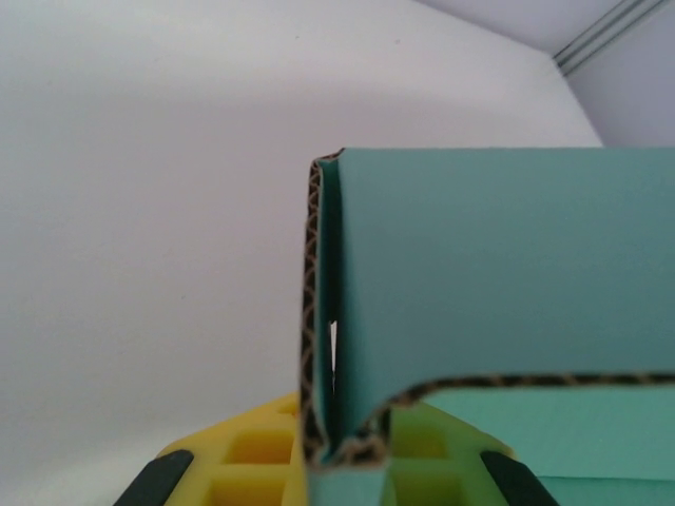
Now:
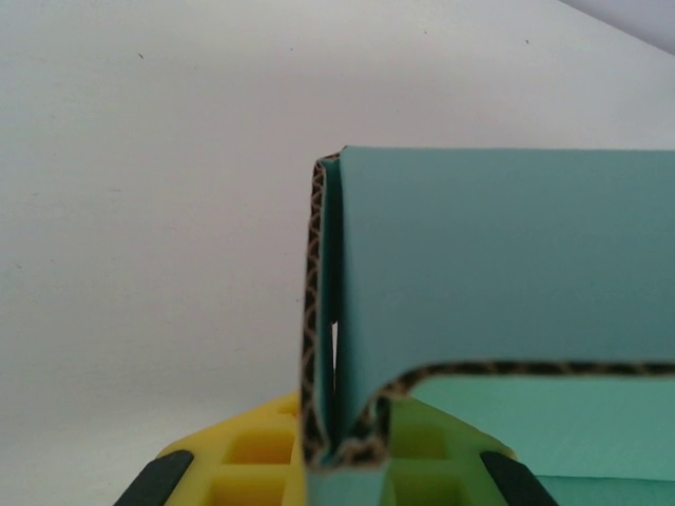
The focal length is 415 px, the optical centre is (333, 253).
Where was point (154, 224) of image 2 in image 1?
[16, 241]
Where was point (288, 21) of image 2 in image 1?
[152, 35]
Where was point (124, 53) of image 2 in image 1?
out of view
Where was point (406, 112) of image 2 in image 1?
[284, 112]
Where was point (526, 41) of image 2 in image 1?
[399, 42]
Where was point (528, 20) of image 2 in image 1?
[399, 23]
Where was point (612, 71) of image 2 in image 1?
[482, 64]
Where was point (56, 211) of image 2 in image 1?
out of view
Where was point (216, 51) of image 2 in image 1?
[75, 67]
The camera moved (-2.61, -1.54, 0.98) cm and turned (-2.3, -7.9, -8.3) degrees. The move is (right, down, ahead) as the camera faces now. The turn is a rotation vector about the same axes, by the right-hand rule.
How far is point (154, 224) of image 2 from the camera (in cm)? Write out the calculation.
Same point in image 1: (16, 241)
Lens distortion: small
Corrected for the turn = (16, 241) rotated by (2.3, 7.9, 8.3) degrees = (103, 188)
Shift in x = 103 − 154 = -51 px
Pixels from centre = 103 − 333 = -230 px
Depth = (focal length × move right − pixels from centre × move ahead) ÷ shift = (415 × (-2.61) − (-230) × 0.98) ÷ (-51) = (-1083.15 − (-225.4)) ÷ (-51) = -857.75 ÷ (-51) = 16.8 cm
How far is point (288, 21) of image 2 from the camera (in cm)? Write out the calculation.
Same point in image 1: (152, 35)
Lens distortion: small
Corrected for the turn = (152, 35) rotated by (2.3, 7.9, 8.3) degrees = (246, 4)
Shift in x = 246 − 288 = -42 px
Pixels from centre = 246 − 333 = -87 px
Depth = (focal length × move right − pixels from centre × move ahead) ÷ shift = (415 × (-2.61) − (-87) × 0.98) ÷ (-42) = (-1083.15 − (-85.26)) ÷ (-42) = -997.89 ÷ (-42) = 23.8 cm
